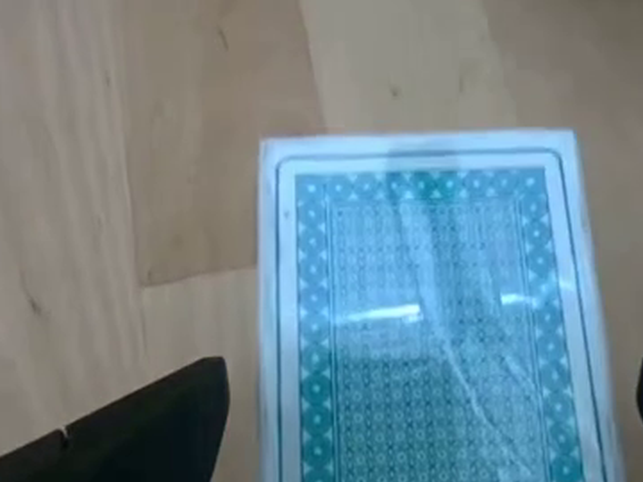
<question>How far must the fingertips go to be at the teal-patterned card box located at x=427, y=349?</question>
<answer>16mm.</answer>
